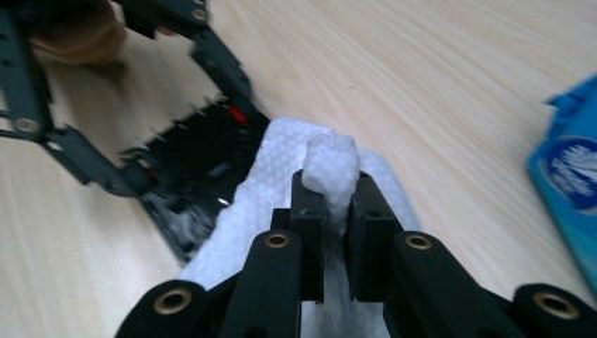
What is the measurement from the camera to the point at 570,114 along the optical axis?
14.1 cm

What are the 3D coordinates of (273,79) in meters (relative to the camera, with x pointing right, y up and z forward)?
(-0.016, 0.061, 0.208)

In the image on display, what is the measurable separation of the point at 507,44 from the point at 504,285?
18.4 cm

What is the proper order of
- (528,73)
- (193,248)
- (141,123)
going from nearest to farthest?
(193,248) → (141,123) → (528,73)

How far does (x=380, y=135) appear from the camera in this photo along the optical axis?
0.181 m

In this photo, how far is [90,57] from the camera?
17.7 centimetres

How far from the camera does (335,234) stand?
86mm

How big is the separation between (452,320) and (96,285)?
148mm

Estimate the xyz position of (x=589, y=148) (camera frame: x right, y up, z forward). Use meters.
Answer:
(0.121, 0.008, 0.127)

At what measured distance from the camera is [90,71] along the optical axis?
0.214m

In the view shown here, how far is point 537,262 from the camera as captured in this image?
0.140 metres

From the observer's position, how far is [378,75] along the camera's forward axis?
0.687 feet

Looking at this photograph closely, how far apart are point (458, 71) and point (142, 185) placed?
0.209 metres

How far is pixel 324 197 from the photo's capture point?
0.082m

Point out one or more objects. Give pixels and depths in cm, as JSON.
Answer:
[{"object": "wipe", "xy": [327, 172], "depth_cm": 8.3}, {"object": "car", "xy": [190, 165], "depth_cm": 14.3}, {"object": "blue wipes packet", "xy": [570, 190], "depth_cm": 13.4}]

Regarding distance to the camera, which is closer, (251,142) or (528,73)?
(251,142)

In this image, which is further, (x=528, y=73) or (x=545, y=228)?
(x=528, y=73)

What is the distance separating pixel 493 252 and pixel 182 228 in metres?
0.144
